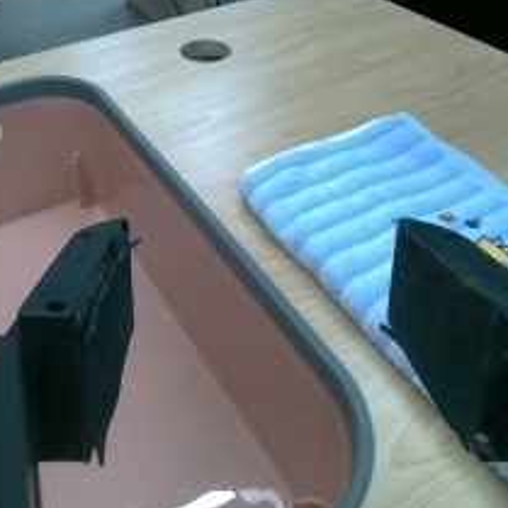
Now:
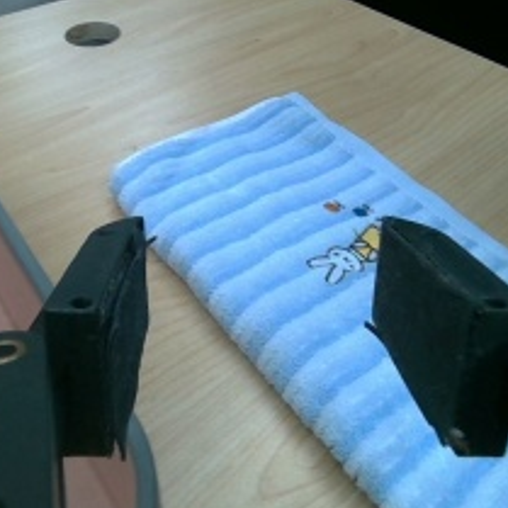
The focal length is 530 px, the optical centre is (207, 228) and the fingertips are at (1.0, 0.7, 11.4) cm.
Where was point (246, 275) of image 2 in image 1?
[374, 273]
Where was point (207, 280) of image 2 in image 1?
[339, 275]
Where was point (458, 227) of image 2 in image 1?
out of view
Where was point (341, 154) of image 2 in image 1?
[450, 170]
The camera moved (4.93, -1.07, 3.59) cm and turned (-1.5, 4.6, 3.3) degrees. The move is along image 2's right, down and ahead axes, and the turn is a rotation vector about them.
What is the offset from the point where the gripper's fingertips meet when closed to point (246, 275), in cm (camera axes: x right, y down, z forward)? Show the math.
Match in image 1: (374, 273)
Lens distortion: small
With the camera's turn undone = (374, 273) rotated by (1.5, -4.6, -3.3) degrees = (330, 250)
Disparity in x = 330 - 246 = 84 px
Pixels from centre = 330 - 207 = 123 px
Depth = (focal length * move right - pixels from centre * move ahead) / disparity = (530 * 4.93 - 123 * 3.59) / 84 = (2612.9 - 441.57) / 84 = 2171.33 / 84 = 25.8 cm
Right of the camera = (x - centre x) * depth / focal length = (246 - 207) * 25.8 / 530 = 1.9 cm
Down from the camera = (y - centre y) * depth / focal length = (275 - 228) * 25.8 / 530 = 2.3 cm
Offset = (right, down, depth) - fingertips = (1.9, 2.3, 25.8) - (1.0, 0.7, 11.4) = (0.9, 1.6, 14.4) cm
If I closed now, would that point be between the fingertips? no
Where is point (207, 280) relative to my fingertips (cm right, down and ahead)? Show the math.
Match in image 1: (339, 275)
Lens distortion: small
With the camera's turn undone = (339, 275) rotated by (1.5, -4.6, -3.3) degrees = (296, 254)
Disparity in x = 296 - 207 = 89 px
Pixels from centre = 296 - 207 = 89 px
Depth = (focal length * move right - pixels from centre * move ahead) / disparity = (530 * 4.93 - 89 * 3.59) / 89 = (2612.9 - 319.51) / 89 = 2293.39 / 89 = 25.8 cm
Right of the camera = (x - centre x) * depth / focal length = (207 - 207) * 25.8 / 530 = 0.0 cm
Down from the camera = (y - centre y) * depth / focal length = (280 - 228) * 25.8 / 530 = 2.5 cm
Offset = (right, down, depth) - fingertips = (0.0, 2.5, 25.8) - (1.0, 0.7, 11.4) = (-1.0, 1.8, 14.4) cm
If I closed now, would that point be between the fingertips? no
